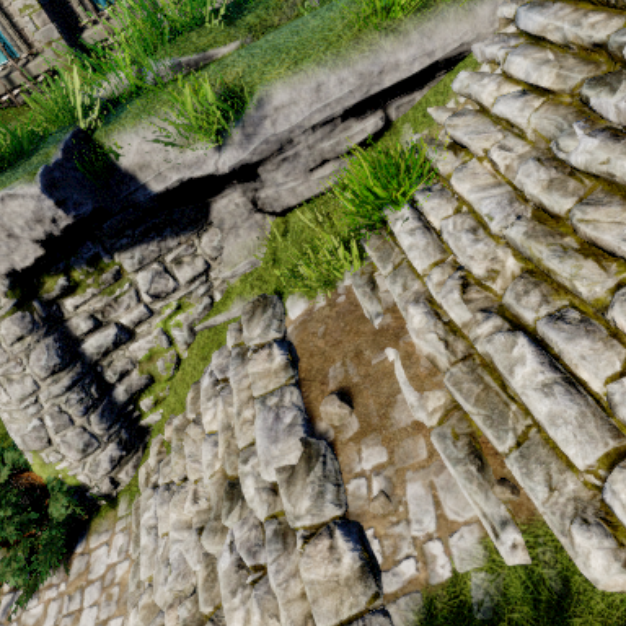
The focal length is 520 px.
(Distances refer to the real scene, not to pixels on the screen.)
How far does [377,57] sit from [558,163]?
232 centimetres

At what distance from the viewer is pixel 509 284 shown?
13.4ft

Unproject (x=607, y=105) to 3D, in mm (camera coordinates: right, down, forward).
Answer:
(2078, -1468, 3644)

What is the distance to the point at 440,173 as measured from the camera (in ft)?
16.6

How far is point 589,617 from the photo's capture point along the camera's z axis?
2750mm

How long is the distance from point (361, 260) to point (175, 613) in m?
4.11

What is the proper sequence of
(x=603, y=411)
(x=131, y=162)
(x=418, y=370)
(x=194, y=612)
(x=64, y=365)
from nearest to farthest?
(x=603, y=411) → (x=418, y=370) → (x=194, y=612) → (x=131, y=162) → (x=64, y=365)

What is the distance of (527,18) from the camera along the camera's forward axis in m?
4.76

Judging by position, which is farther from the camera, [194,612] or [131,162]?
[131,162]

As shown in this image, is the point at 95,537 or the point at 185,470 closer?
the point at 185,470

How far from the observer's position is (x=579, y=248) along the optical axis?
3.56m

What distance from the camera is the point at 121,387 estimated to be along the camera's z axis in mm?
7325

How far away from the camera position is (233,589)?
450 cm

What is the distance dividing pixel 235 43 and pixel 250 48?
1.46 feet

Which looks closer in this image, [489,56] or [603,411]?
[603,411]

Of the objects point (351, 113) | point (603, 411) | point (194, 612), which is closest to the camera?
point (603, 411)

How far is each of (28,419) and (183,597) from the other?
3230mm

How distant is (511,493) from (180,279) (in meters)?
5.12

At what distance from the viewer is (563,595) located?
2872 mm

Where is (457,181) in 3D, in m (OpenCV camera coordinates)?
(1.32, -1.20, 4.75)

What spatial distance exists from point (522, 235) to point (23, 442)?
6.78 m

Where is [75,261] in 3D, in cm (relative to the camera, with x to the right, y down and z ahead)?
(-296, -64, 655)

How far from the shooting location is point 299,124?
18.3ft
